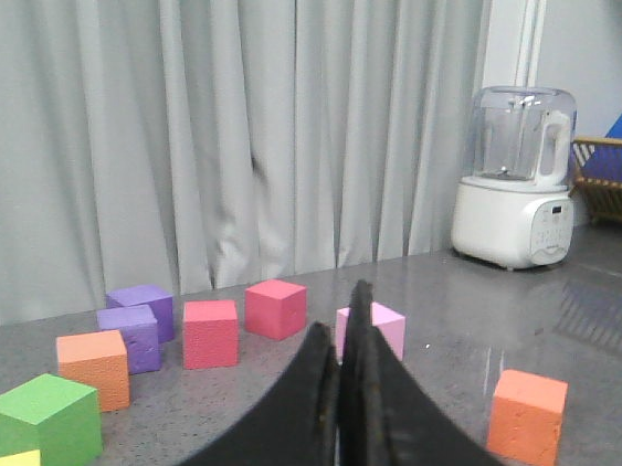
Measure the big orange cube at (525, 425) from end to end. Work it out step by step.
Real size ≈ 7.9 cm
Edge pixels: (520, 460), (533, 374)
Apparent size = √((533 − 520)² + (460 − 374)²) = 87 px
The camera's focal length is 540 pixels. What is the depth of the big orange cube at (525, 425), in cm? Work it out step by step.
Depth = focal length × real size ÷ apparent size = 540 × 7.9 ÷ 87 = 49.0 cm
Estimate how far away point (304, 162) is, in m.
0.946
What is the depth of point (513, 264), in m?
1.079
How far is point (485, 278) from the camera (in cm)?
103.3
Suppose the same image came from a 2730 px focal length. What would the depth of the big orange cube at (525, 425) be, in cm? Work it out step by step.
Depth = focal length × real size ÷ apparent size = 2730 × 7.9 ÷ 87 = 247.9 cm
